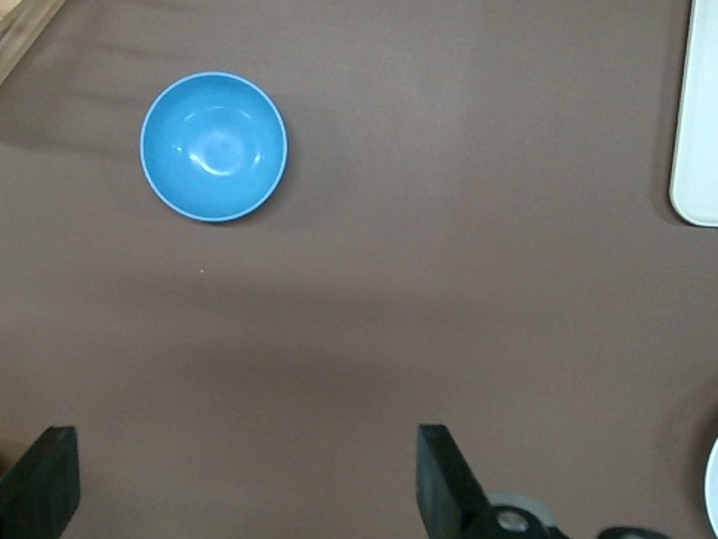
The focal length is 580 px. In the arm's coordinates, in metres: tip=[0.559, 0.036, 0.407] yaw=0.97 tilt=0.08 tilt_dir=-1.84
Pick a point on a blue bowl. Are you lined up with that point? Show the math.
Blue bowl: at (213, 139)
Where the gripper would land: (306, 235)
Error right in the image ≈ -0.087 m
Error up in the image ≈ 0.095 m
Image right, in the arm's axes = (cos(yaw), sin(yaw)) = (cos(0.97), sin(0.97)) = (0.565, 0.825)
Image up, in the arm's axes = (-sin(yaw), cos(yaw)) = (-0.825, 0.565)
Move = error right × image right + error up × image up = -0.087 × (0.565, 0.825) + 0.095 × (-0.825, 0.565) = (-0.128, -0.018) m
Target = tip + move = (0.559, 0.036) + (-0.128, -0.018) = (0.431, 0.018) m
Length of the move = √((-0.128)² + (-0.018)²) = 0.129 m
Lined up (within 0.02 m)? 0.129 ≥ 0.02, so no
